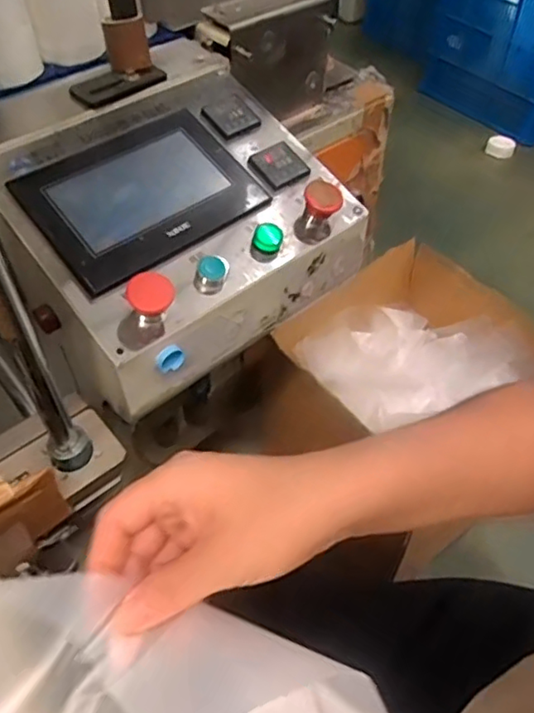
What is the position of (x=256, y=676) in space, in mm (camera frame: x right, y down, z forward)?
(-4, 135, 264)

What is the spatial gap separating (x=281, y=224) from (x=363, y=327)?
0.554 meters

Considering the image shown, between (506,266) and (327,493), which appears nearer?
(327,493)

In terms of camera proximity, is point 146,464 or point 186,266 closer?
point 186,266

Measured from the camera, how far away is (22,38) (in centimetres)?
62.2

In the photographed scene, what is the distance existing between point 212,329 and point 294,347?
505 millimetres

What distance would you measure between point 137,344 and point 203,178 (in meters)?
0.191

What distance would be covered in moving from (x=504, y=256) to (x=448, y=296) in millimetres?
1081

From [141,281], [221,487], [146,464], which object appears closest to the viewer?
[221,487]

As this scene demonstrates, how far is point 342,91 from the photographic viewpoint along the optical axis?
0.932 m

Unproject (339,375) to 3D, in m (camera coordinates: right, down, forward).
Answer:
(0.123, 0.031, 1.026)

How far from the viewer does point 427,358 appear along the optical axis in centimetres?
103.2

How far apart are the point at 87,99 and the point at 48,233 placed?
175mm

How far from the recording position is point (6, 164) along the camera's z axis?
557 millimetres

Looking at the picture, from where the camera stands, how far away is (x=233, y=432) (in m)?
1.271

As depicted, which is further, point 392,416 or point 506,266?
point 506,266

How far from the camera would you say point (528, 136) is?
7.126 feet

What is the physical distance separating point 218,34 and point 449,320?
67.1 centimetres

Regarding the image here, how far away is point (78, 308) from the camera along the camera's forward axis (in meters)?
0.513

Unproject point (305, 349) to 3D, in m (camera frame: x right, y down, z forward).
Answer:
(0.067, -0.014, 1.050)

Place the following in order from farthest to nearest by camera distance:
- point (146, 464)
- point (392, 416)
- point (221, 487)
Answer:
1. point (146, 464)
2. point (392, 416)
3. point (221, 487)

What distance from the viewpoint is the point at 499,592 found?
1.765 feet

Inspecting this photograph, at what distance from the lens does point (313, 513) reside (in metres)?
0.283
